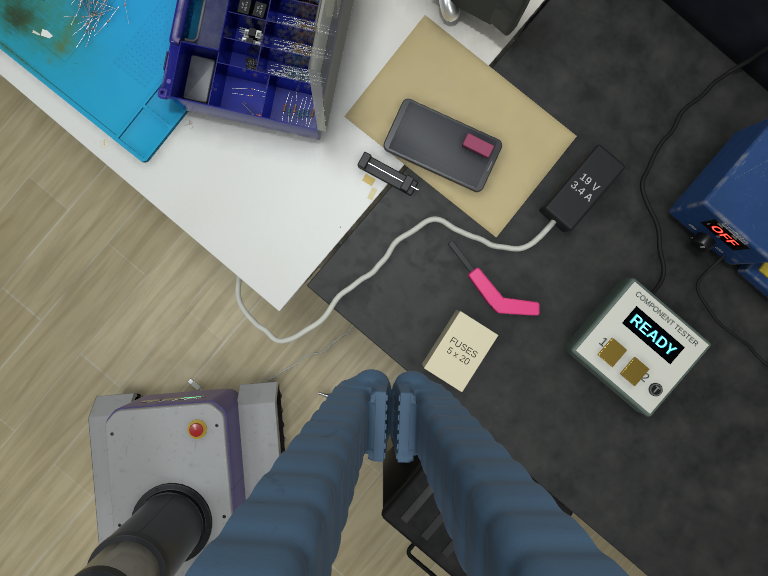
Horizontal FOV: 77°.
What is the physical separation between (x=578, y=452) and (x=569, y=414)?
0.180ft

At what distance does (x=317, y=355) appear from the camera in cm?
142.4

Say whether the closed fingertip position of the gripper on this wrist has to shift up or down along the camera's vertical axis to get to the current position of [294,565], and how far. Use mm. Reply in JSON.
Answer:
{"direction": "up", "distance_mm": 19}

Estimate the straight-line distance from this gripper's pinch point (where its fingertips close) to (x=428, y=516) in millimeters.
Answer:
902

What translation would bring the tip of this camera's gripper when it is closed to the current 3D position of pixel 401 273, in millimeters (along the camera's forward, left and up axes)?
(380, -20, 96)

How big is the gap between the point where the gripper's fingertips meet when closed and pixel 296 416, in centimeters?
120.1

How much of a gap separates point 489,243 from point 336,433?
519 mm

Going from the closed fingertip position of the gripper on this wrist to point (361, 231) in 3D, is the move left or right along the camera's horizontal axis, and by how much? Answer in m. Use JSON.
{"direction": "left", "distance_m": 0.036}

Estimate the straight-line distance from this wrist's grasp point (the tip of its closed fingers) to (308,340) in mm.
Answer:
1156

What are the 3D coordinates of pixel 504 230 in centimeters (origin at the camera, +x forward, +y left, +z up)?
(67.4, -16.8, 8.0)

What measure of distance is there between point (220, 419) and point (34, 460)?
0.696 metres

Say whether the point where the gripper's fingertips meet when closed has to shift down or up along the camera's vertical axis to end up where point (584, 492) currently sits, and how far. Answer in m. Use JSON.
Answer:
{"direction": "down", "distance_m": 0.211}

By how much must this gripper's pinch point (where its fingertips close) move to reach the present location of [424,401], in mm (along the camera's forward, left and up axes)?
(-39, -17, 16)

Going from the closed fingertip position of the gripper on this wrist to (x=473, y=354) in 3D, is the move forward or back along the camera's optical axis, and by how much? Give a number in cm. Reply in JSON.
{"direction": "forward", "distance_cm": 34.6}

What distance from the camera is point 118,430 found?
1185mm

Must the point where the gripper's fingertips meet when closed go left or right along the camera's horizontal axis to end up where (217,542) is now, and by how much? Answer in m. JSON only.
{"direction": "left", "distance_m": 0.040}

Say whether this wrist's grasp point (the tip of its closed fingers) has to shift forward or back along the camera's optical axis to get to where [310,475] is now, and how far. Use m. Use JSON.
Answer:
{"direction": "back", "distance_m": 0.150}

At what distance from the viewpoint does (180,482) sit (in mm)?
1186

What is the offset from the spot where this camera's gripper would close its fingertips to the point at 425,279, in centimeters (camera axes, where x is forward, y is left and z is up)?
(38.0, -5.4, 8.7)

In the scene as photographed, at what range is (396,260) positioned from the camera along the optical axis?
67.4cm
